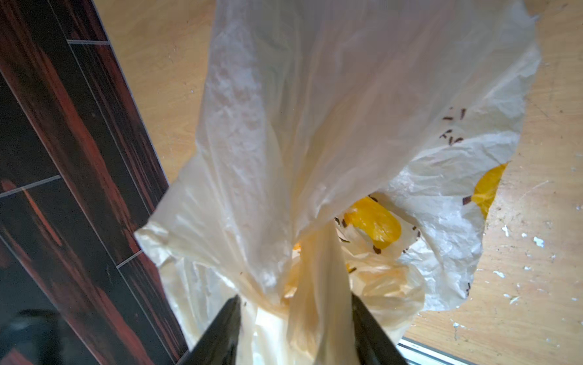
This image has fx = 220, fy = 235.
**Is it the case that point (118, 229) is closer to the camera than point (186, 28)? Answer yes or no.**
No.

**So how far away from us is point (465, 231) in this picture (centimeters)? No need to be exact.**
15 centimetres.

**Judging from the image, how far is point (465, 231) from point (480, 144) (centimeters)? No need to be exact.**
6 centimetres.

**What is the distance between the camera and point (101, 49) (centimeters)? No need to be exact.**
50 centimetres.

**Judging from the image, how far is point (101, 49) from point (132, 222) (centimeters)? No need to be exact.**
39 centimetres.

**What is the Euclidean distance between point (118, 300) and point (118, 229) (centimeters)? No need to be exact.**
17 centimetres.

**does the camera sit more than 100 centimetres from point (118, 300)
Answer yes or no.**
No.

